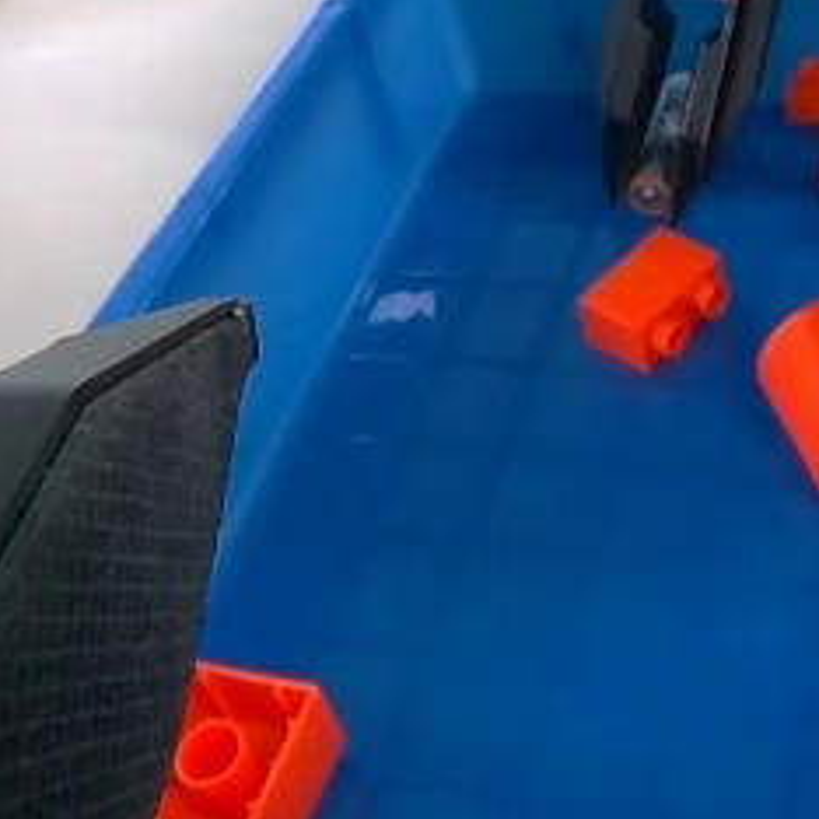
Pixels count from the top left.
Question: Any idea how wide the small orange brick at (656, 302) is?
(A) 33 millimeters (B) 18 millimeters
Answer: A

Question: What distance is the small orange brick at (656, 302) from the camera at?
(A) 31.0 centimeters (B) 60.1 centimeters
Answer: A

